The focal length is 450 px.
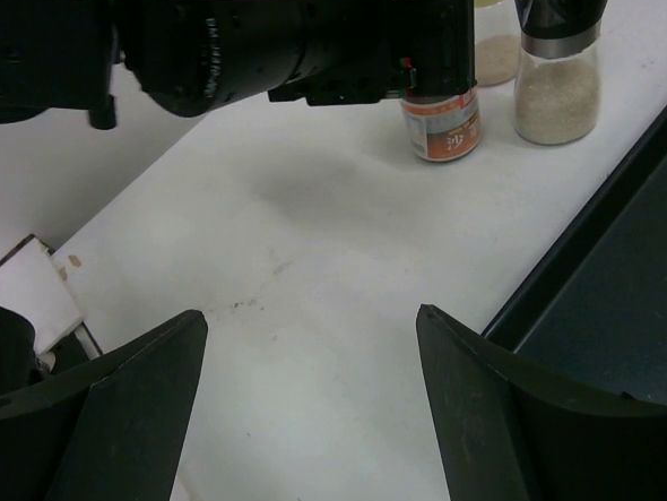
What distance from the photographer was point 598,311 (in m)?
0.275

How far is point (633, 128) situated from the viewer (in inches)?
13.55

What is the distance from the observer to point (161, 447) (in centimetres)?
10.8

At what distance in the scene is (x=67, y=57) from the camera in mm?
136

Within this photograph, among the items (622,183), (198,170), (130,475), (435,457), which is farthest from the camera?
(198,170)

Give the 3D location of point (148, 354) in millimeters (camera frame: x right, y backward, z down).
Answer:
(-43, -102, 24)

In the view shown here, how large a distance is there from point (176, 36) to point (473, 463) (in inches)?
6.21

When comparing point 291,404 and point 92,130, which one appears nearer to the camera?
point 291,404

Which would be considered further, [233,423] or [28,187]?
[28,187]

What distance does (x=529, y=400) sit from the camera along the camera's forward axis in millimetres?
71

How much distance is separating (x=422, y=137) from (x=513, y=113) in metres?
0.092

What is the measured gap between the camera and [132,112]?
587 mm

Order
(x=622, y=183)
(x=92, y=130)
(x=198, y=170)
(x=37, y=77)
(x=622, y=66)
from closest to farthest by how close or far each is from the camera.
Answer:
1. (x=37, y=77)
2. (x=622, y=183)
3. (x=622, y=66)
4. (x=198, y=170)
5. (x=92, y=130)

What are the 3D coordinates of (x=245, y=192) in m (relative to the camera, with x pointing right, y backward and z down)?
(-0.091, -0.462, -0.060)

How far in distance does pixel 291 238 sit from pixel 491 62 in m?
0.241

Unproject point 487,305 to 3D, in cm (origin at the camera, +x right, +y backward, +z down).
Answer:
(10.5, -30.3, 3.8)

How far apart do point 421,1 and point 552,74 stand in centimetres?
14.2

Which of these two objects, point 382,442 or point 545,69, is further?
point 545,69

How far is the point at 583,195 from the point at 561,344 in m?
0.120

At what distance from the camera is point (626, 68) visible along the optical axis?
0.381m

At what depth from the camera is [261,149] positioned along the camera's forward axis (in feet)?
1.625

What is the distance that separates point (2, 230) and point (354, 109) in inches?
17.84

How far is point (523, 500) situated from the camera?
70 millimetres
